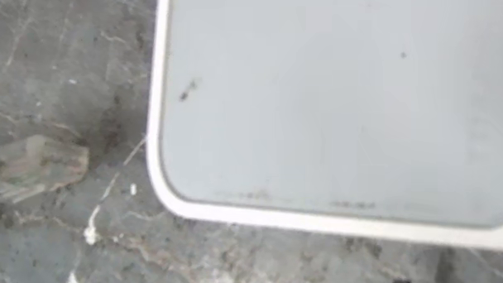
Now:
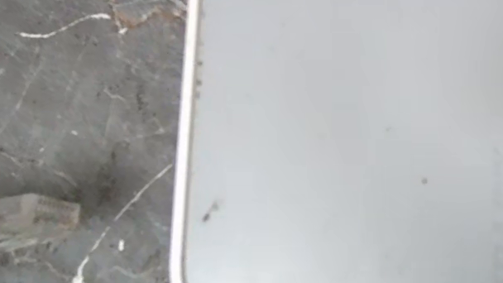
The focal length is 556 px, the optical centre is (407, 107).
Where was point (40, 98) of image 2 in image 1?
[33, 51]
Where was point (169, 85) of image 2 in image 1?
hidden
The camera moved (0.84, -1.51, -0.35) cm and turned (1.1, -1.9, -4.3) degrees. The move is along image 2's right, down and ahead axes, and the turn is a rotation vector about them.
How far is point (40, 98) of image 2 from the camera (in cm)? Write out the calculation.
Same point in image 1: (33, 51)
Lens distortion: small
Corrected for the turn = (33, 51) rotated by (-1.1, 1.9, 4.3) degrees = (65, 36)
Parallax in y = 36 - 98 = -62 px
Pixels from centre = 36 - 107 = -71 px
Depth = (focal length * move down - pixels from centre * move ahead) / parallax = (556 * (-1.51) - (-71) * (-0.35)) / (-62) = (-839.56 - 24.85) / (-62) = -864.41 / (-62) = 13.9 cm
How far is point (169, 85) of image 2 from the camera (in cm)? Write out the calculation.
Same point in image 1: hidden, so can't triangulate
Estimated depth: about 13.1 cm
